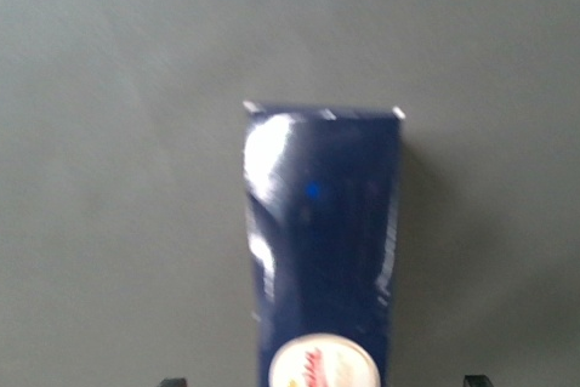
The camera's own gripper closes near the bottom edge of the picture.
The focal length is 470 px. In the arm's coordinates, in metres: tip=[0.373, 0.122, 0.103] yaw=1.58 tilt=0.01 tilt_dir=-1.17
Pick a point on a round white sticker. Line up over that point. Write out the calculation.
Round white sticker: pixel (323, 385)
Going straight down, the gripper lands at: (321, 376)
Error right in the image ~ 0.002 m
Error up in the image ~ 0.006 m
Image right, in the arm's axes = (cos(yaw), sin(yaw)) = (cos(1.58), sin(1.58)) = (-0.009, 1.000)
Image up, in the arm's axes = (-sin(yaw), cos(yaw)) = (-1.000, -0.009)
Move = error right * image right + error up * image up = 0.002 * (-0.009, 1.000) + 0.006 * (-1.000, -0.009) = (-0.006, 0.002) m
New position = tip + move = (0.373, 0.122) + (-0.006, 0.002) = (0.367, 0.124) m
Length of the move = sqrt((-0.006)**2 + 0.002**2) = 0.006 m
Already lined up (within 0.02 m)? 0.006 < 0.02, so yes
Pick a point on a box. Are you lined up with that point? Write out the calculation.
Box: pixel (323, 291)
Going straight down, the gripper lands at: (321, 376)
Error right in the image ~ 0.002 m
Error up in the image ~ 0.034 m
Image right, in the arm's axes = (cos(yaw), sin(yaw)) = (cos(1.58), sin(1.58)) = (-0.009, 1.000)
Image up, in the arm's axes = (-sin(yaw), cos(yaw)) = (-1.000, -0.009)
Move = error right * image right + error up * image up = 0.002 * (-0.009, 1.000) + 0.034 * (-1.000, -0.009) = (-0.034, 0.002) m
New position = tip + move = (0.373, 0.122) + (-0.034, 0.002) = (0.339, 0.124) m
Length of the move = sqrt((-0.034)**2 + 0.002**2) = 0.034 m
Lined up (within 0.02 m)? 0.034 >= 0.02, so no
